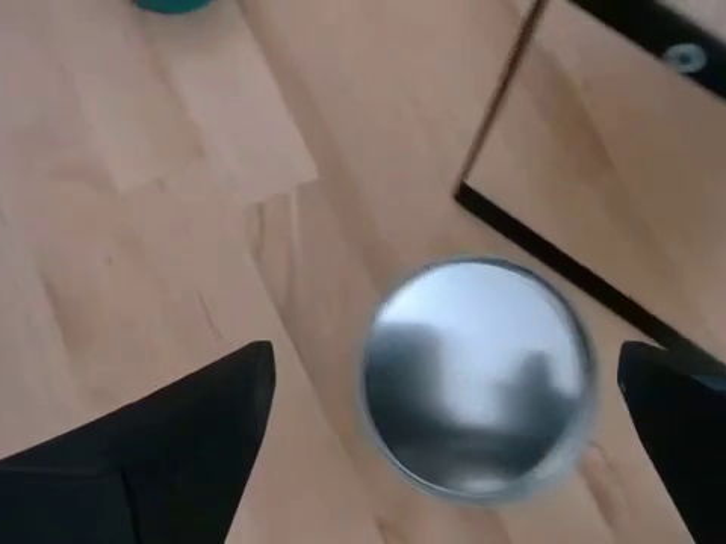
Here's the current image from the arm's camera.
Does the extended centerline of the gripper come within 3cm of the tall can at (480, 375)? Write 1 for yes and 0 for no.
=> 1
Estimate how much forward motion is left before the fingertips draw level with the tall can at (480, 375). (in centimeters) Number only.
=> 1.9
